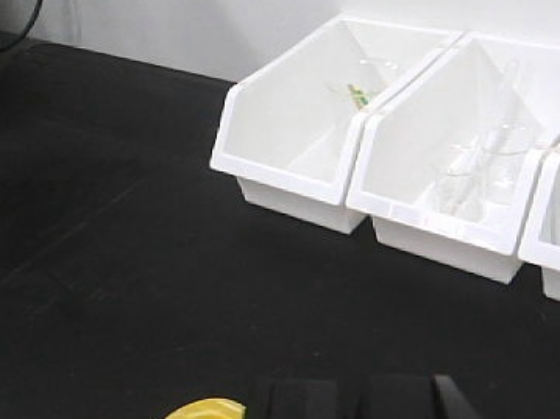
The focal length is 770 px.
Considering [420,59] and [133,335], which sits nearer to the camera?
[133,335]

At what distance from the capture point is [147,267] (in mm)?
730

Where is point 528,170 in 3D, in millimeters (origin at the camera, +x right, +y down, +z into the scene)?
(185, -29, 566)

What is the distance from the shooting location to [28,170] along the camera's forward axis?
92.3 centimetres

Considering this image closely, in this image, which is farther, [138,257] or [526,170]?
[138,257]

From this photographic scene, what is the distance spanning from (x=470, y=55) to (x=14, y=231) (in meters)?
0.492

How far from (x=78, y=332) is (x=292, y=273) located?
187 mm

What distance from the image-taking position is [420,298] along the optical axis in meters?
0.627

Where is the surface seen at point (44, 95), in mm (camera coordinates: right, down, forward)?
(-318, -154, 1089)

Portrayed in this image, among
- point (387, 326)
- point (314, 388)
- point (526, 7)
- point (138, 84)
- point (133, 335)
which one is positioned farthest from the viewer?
point (138, 84)

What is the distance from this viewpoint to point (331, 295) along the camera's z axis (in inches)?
25.61

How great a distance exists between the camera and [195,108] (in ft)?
3.223

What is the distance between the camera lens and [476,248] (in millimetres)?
608

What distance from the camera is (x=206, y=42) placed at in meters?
1.019

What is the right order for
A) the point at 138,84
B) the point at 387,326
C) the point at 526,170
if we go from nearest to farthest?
the point at 526,170, the point at 387,326, the point at 138,84

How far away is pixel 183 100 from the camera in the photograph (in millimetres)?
1009

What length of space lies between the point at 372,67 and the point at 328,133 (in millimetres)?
86

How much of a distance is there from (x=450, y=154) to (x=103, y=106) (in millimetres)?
490

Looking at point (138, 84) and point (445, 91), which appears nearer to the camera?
point (445, 91)

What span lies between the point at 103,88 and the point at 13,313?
447mm

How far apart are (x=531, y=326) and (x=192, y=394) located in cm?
26.3

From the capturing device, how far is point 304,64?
801mm

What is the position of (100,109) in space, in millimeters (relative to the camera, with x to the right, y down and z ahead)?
(-229, -128, 1023)
